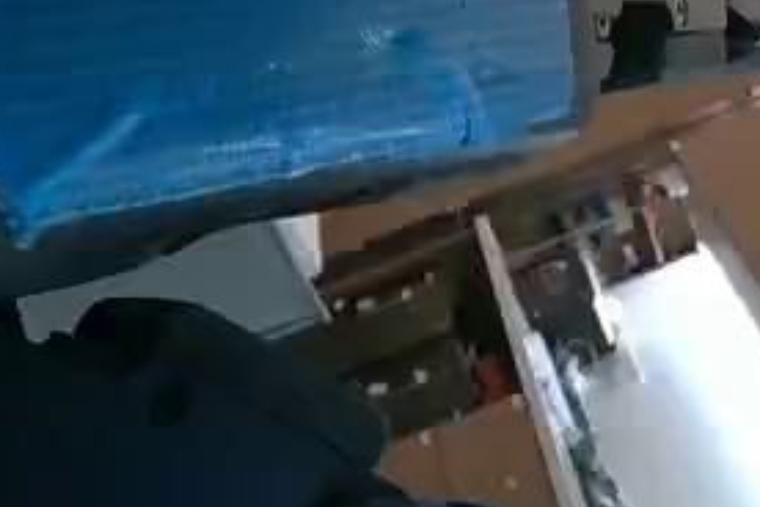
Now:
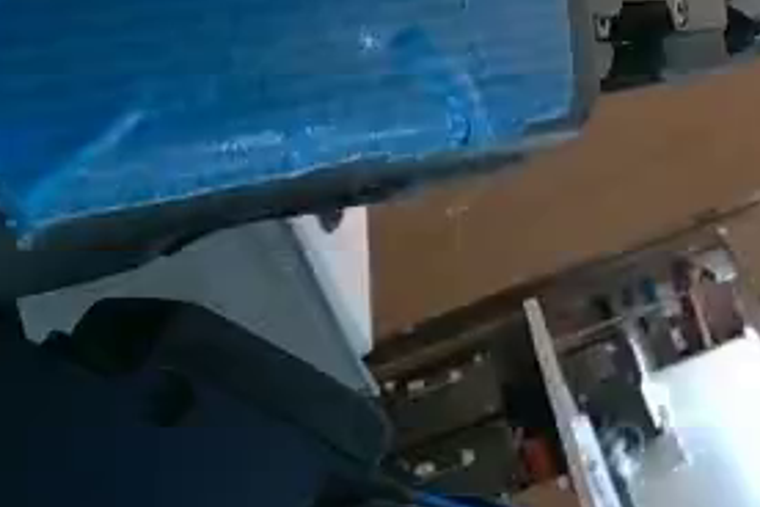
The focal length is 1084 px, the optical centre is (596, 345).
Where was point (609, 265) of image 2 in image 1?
[561, 181]
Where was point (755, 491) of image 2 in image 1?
[708, 407]
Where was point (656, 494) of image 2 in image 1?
[610, 411]
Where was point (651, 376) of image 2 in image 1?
[603, 292]
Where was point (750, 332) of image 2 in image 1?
[702, 248]
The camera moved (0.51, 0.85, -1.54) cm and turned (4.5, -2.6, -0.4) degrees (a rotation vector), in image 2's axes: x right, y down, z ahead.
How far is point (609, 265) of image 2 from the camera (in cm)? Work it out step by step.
In image 1: (561, 181)
Lens distortion: small
Without the rotation = (561, 181) rotated by (-4.5, 2.6, 0.4) degrees = (611, 267)
Shift in x = 611 - 609 = 2 px, too small to triangulate
Estimated depth ≈ 380.7 cm
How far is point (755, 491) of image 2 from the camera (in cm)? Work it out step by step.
In image 1: (708, 407)
Lens distortion: small
Without the rotation = (708, 407) rotated by (-4.5, 2.6, 0.4) degrees = (758, 495)
Shift in y = 495 - 491 = 4 px, too small to triangulate
Estimated depth ≈ 323.5 cm
